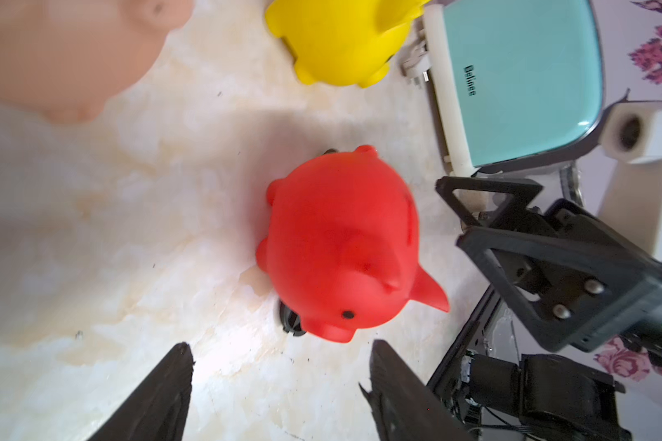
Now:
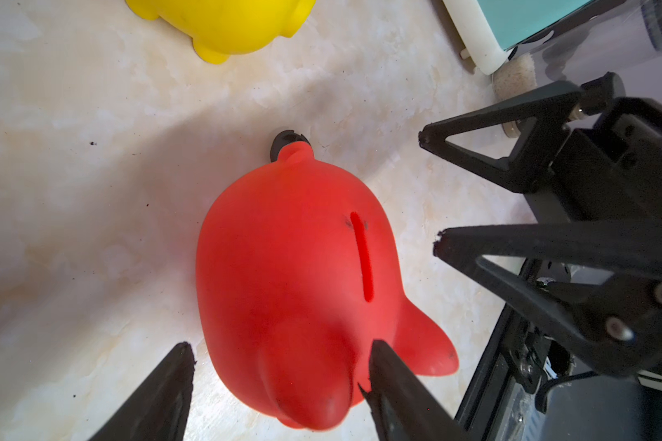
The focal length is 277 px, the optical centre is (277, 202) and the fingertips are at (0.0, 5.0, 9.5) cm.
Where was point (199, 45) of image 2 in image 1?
[300, 66]
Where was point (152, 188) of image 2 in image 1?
[245, 143]
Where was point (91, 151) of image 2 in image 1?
[218, 98]
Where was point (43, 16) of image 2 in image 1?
[218, 1]
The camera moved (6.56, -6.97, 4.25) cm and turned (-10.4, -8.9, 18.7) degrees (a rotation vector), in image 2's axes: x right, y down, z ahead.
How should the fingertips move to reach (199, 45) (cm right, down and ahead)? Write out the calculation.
Same point in image 1: (300, 66)
Lens distortion: small
Corrected for the turn = (300, 66) rotated by (10.4, 8.9, -18.7) degrees = (289, -13)
Parallax in x = 289 - 199 = 90 px
Pixels from centre = 289 - 277 = 12 px
Depth = (focal length * move right - pixels from centre * move ahead) / parallax = (277 * 6.56 - 12 * 4.25) / 90 = (1817.12 - 51) / 90 = 1766.12 / 90 = 19.6 cm
Right of the camera ~ -5.6 cm
Down from the camera ~ -10.3 cm
From the fingertips = (right, down, depth) - fingertips = (-5.6, -10.3, 19.6) - (0.0, 5.0, 9.5) = (-5.6, -15.3, 10.1) cm
Between the fingers? no
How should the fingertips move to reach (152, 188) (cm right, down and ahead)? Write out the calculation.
Same point in image 1: (245, 143)
Lens distortion: small
Corrected for the turn = (245, 143) rotated by (10.4, 8.9, -18.7) degrees = (261, 97)
Parallax in x = 261 - 152 = 109 px
Pixels from centre = 261 - 277 = -16 px
Depth = (focal length * move right - pixels from centre * move ahead) / parallax = (277 * 6.56 - (-16) * 4.25) / 109 = (1817.12 - (-68)) / 109 = 1885.12 / 109 = 17.3 cm
Right of the camera = (x - centre x) * depth / focal length = (152 - 277) * 17.3 / 277 = -7.8 cm
Down from the camera = (y - centre y) * depth / focal length = (188 - 202) * 17.3 / 277 = -0.9 cm
From the fingertips = (right, down, depth) - fingertips = (-7.8, -0.9, 17.3) - (0.0, 5.0, 9.5) = (-7.8, -5.9, 7.8) cm
Between the fingers? no
